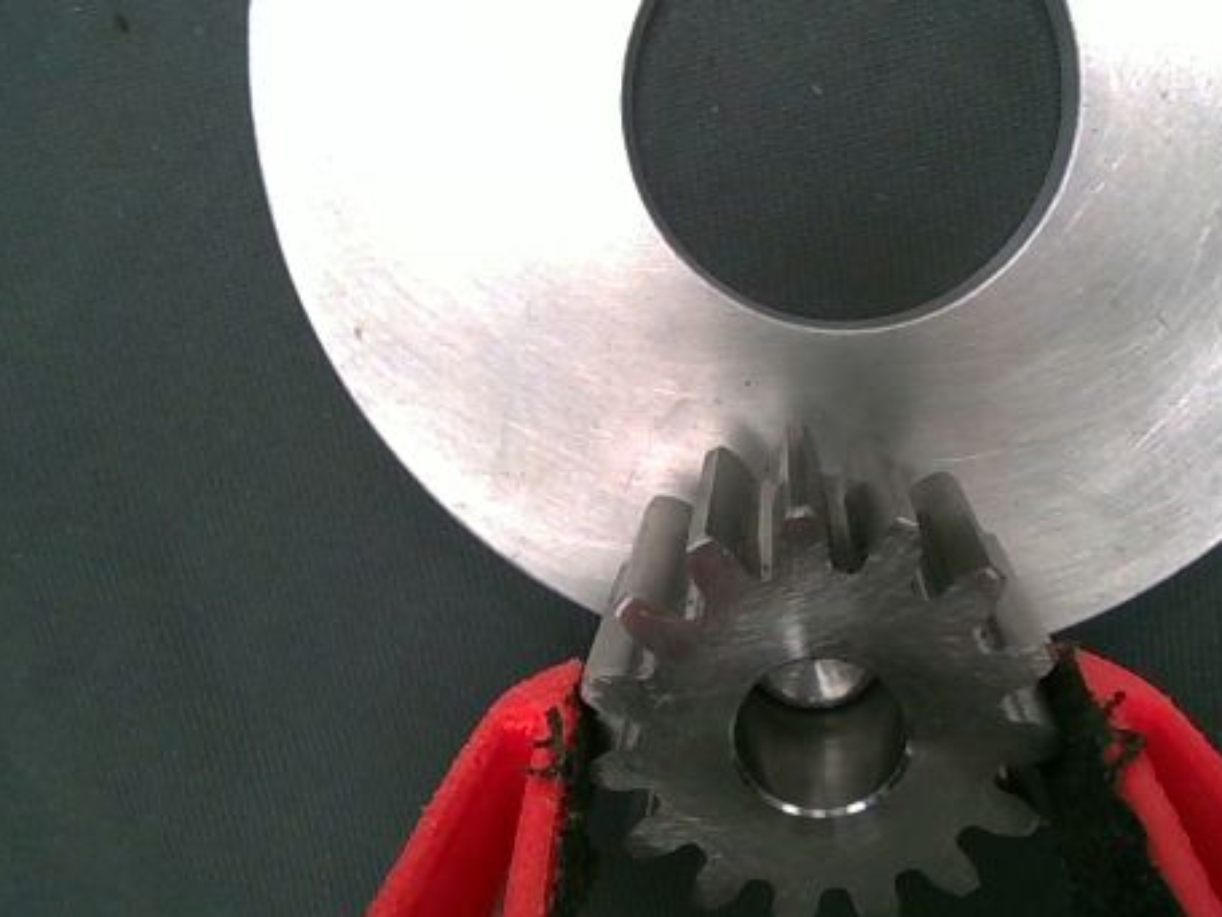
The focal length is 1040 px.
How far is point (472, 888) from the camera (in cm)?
7.8
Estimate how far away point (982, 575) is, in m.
0.082
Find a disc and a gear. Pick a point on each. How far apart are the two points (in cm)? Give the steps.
Disc: pixel (1204, 293), depth ≈ 11.7 cm
Gear: pixel (845, 749), depth ≈ 9.5 cm
Offset across the image ≈ 6.3 cm
Depth offset = 11.7 - 9.5 = 2.2 cm
Straight-line distance = sqrt(offset across the image^2 + depth offset^2) = sqrt(6.3^2 + 2.2^2) = 6.7 cm
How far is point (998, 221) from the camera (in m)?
0.120
